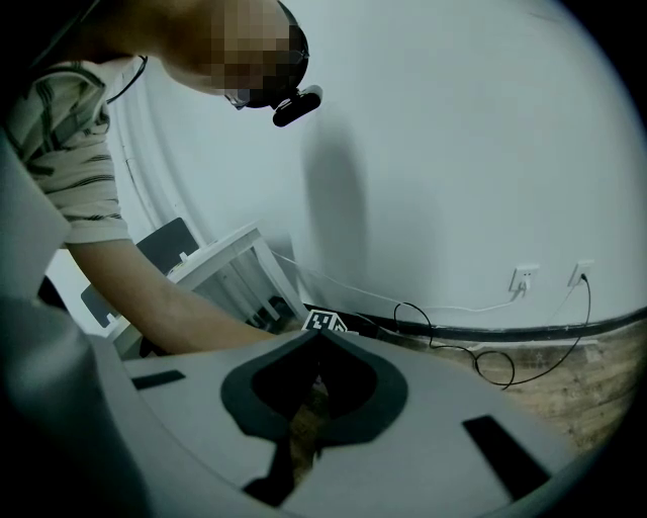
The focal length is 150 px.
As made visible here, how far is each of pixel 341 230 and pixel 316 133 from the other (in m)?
0.33

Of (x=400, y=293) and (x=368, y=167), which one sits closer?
(x=368, y=167)

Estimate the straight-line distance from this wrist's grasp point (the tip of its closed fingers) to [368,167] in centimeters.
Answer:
42.0

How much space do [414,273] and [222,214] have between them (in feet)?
3.79

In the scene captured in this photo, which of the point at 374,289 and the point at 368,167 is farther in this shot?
the point at 374,289

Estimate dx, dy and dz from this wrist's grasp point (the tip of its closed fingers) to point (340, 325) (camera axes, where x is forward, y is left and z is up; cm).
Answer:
(23.8, -5.0, -10.4)

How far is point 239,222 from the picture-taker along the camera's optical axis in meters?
0.88

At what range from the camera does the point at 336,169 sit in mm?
419

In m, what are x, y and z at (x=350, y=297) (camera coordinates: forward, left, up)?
(0.752, -0.142, -0.199)

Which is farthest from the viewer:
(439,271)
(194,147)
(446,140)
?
(194,147)

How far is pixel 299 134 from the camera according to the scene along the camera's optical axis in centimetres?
39.8

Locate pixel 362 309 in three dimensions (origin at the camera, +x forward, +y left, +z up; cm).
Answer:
(75.5, -20.8, -26.0)

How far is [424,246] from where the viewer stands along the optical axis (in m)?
0.41

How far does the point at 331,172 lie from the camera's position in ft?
1.42

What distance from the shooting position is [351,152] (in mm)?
367

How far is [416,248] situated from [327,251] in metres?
0.34

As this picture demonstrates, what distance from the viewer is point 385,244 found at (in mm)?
485

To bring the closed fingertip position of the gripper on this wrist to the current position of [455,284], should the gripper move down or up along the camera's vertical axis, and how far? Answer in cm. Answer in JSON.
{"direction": "down", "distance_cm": 3.5}

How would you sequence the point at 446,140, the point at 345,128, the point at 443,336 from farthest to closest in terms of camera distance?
1. the point at 443,336
2. the point at 345,128
3. the point at 446,140

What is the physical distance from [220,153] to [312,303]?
102.0 cm

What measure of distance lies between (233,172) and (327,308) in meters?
0.92

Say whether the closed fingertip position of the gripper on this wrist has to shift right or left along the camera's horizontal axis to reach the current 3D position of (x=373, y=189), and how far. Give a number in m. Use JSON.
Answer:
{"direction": "right", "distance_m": 0.153}

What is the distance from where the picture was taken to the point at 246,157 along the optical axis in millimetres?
554

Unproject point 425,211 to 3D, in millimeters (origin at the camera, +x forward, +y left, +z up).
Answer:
(361, -278, 125)

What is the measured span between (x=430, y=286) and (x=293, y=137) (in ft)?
2.24

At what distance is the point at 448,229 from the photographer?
13.69 inches

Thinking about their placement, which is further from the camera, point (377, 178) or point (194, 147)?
point (194, 147)
